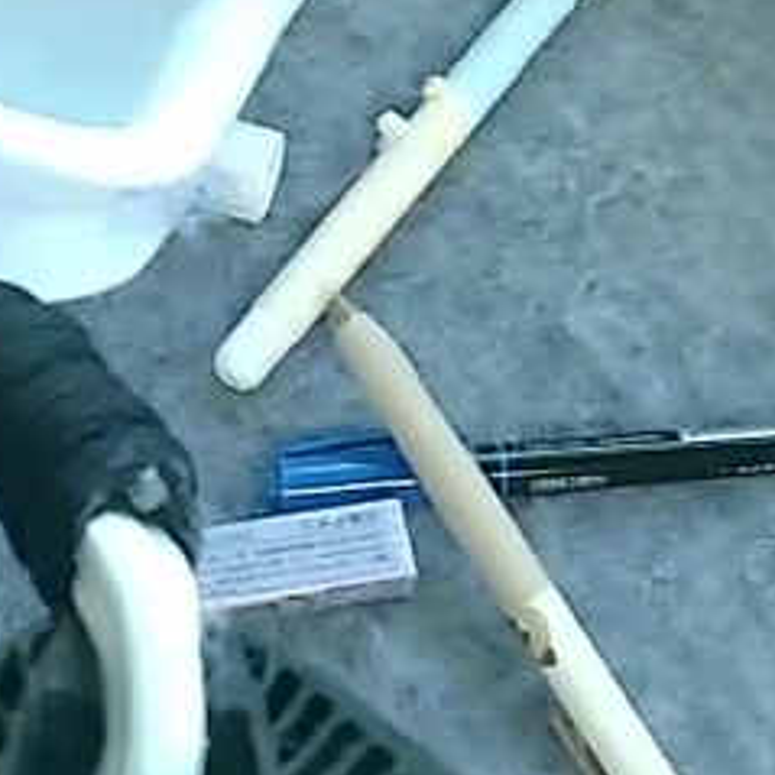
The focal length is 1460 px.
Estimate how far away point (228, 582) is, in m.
0.267
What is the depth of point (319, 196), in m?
0.316
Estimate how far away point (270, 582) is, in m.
0.267
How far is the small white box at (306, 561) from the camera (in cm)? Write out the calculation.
Physical span: about 1.6 cm
Opposite edges: (300, 515), (311, 601)
Span in pixels = sqrt((311 - 300)^2 + (601 - 515)^2) = 87 px
Distance from the camera = focal length * physical span / span in pixels = 1460 * 1.6 / 87 = 26.9 cm
